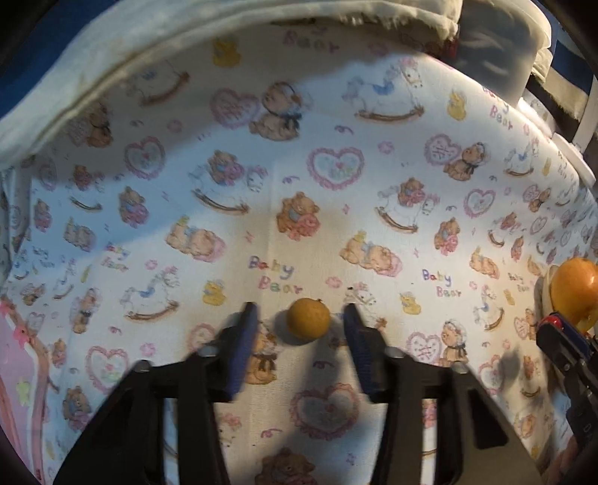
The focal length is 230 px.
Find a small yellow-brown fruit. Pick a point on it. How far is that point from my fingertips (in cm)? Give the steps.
Where the fingertips would meet: pixel (297, 309), depth ≈ 13.1 cm
Small yellow-brown fruit: pixel (308, 317), depth ≈ 11.3 cm
Ahead = object depth - fingertip depth = 11.3 - 13.1 = -1.8 cm
Right of the fingertips ≈ 0.6 cm
Down from the fingertips ≈ 0.0 cm
Total distance = √(ahead² + right² + down²) = √((-1.8)² + 0.6² + 0.0²) = 1.9 cm
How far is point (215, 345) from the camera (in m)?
0.08
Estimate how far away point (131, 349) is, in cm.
10.2
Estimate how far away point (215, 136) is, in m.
0.12
